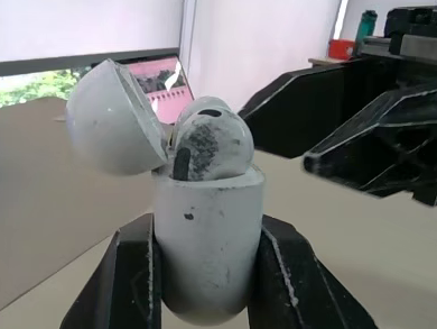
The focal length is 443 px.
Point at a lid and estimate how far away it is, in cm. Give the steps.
Location: (111, 132)
Edges: (82, 78), (140, 173)
Size in the image = sqrt((140 - 82)^2 + (173 - 78)^2) = 111 px
Actual size: about 1.9 cm
Distance = focal length * actual size / size in the image = 443 * 1.9 / 111 = 7.6 cm
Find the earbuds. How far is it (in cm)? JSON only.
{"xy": [212, 143], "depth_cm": 7.5}
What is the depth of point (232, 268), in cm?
7.6
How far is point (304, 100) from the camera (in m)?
0.145
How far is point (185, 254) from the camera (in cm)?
7.7
